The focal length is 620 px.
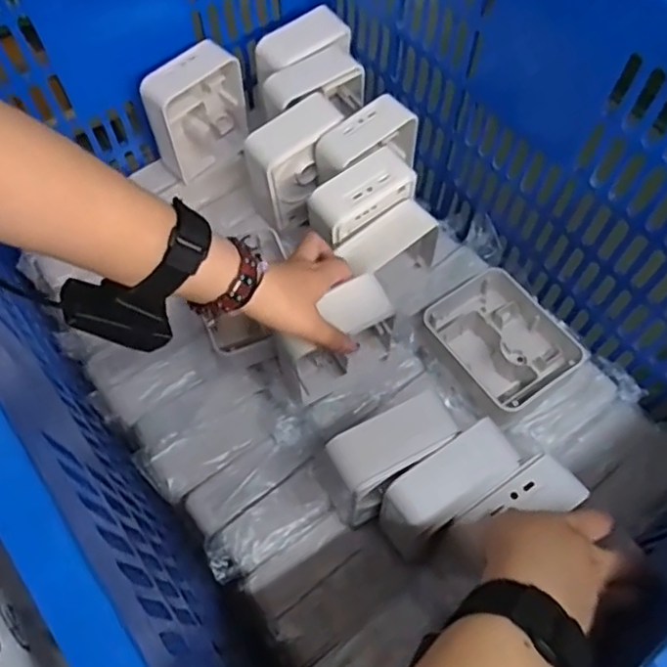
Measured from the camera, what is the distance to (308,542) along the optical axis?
52.6cm

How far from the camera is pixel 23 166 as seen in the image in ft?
1.009

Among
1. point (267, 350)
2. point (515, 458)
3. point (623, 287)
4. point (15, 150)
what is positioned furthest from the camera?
point (267, 350)

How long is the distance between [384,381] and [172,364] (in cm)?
20.7

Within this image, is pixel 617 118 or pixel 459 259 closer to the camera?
pixel 617 118

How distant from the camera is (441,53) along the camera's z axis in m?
0.575

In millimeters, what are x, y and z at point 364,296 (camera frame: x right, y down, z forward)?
(25, -30, 496)

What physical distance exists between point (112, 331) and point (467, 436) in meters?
0.254

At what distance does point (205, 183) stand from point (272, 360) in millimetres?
238

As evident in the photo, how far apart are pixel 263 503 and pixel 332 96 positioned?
0.432 meters

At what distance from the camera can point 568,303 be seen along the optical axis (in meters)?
0.618

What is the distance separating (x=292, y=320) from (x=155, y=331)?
9.6 centimetres

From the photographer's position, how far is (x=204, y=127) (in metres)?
0.675

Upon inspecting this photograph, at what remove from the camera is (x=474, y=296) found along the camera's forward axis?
2.045ft

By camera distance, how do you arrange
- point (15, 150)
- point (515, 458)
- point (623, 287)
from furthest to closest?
point (623, 287) > point (515, 458) > point (15, 150)

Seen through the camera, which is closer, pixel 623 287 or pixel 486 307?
pixel 623 287

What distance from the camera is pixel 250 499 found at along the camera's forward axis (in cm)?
54.2

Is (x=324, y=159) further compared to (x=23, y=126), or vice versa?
(x=324, y=159)

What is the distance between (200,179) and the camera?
27.61 inches

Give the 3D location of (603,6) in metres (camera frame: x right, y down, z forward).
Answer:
(0.207, -0.250, 0.471)

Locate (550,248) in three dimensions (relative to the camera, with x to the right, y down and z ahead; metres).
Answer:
(0.213, -0.083, 0.606)

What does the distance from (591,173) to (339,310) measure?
235 millimetres

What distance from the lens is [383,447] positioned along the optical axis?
1.439ft
